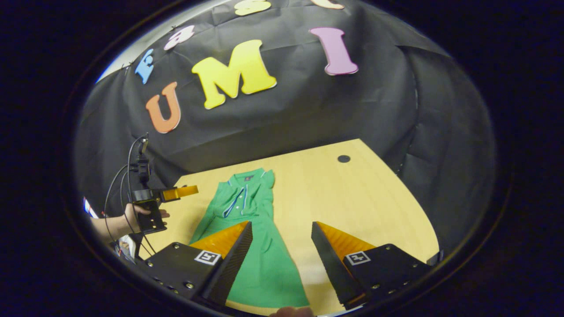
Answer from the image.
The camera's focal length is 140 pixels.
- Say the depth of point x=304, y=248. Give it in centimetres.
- 26.6 cm.
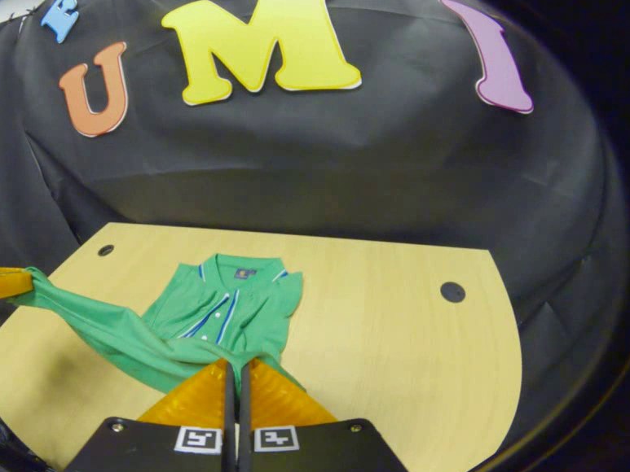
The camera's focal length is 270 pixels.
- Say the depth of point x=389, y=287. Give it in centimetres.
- 45.8 cm.
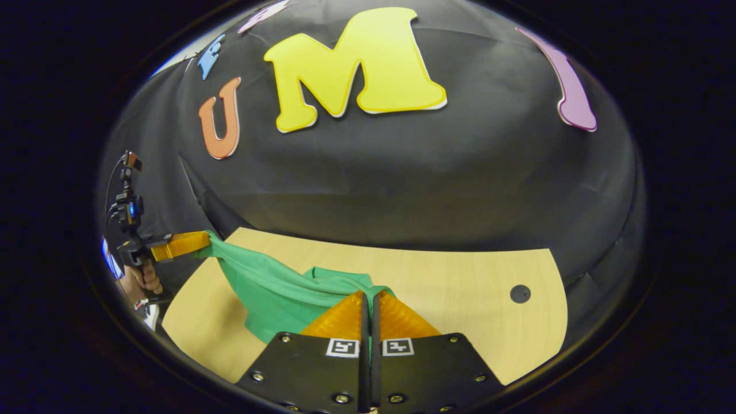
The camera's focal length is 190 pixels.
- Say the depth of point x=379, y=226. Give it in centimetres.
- 42.9 cm.
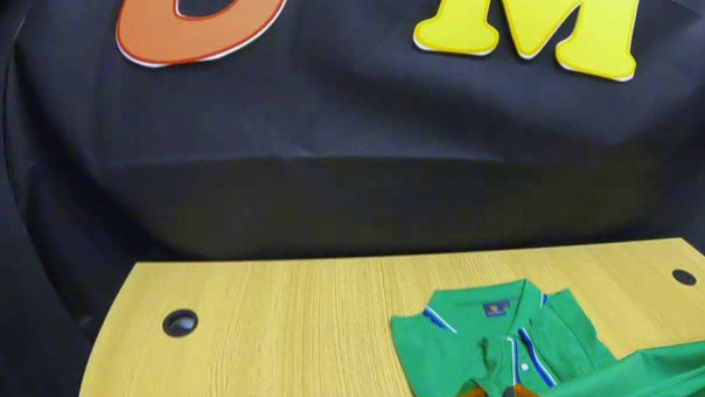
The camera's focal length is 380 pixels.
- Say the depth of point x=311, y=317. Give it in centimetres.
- 45.5 cm.
